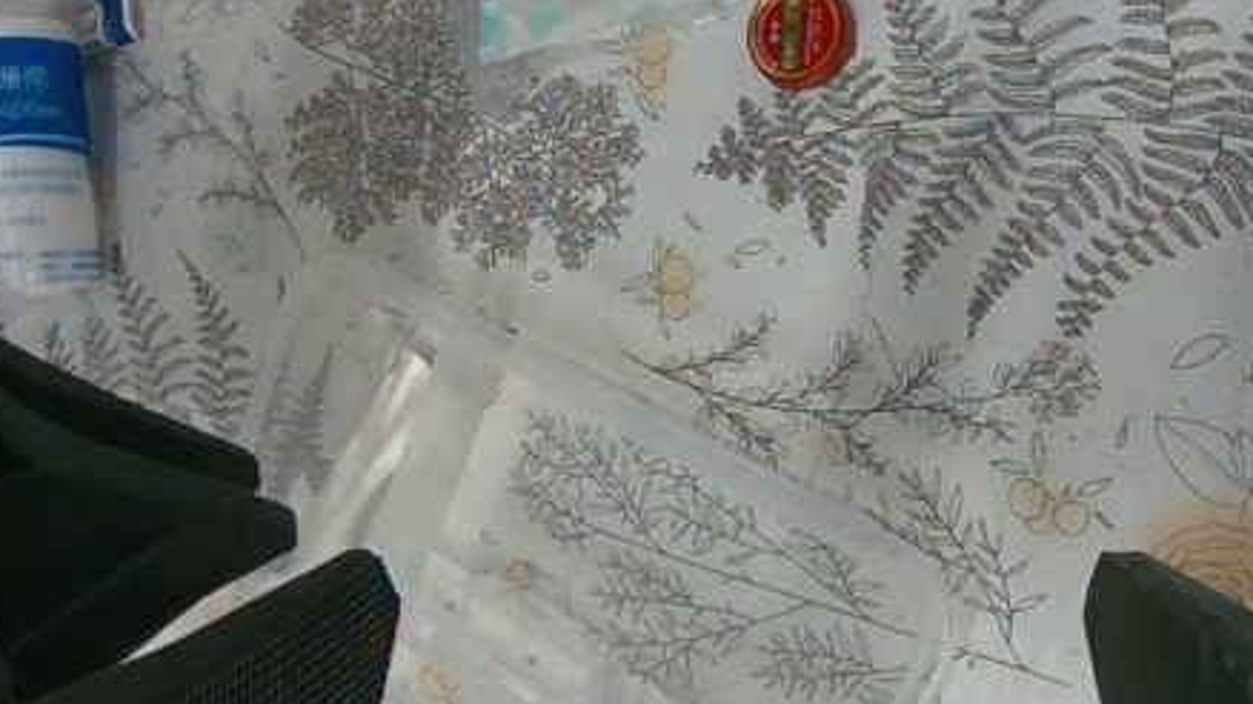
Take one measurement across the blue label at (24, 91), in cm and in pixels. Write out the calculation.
Real size ≈ 3.2 cm
Endpoints: (24, 38), (24, 144)
Apparent size = 144 - 38 = 106 px
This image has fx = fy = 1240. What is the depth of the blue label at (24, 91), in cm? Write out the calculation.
Depth = focal length · real size / apparent size = 1240 · 3.2 / 106 = 37.4 cm
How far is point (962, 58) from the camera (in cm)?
29.0
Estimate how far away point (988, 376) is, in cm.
28.9
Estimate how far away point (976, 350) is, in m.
0.290
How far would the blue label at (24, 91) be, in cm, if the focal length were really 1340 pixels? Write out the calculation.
Depth = focal length · real size / apparent size = 1340 · 3.2 / 106 = 40.5 cm
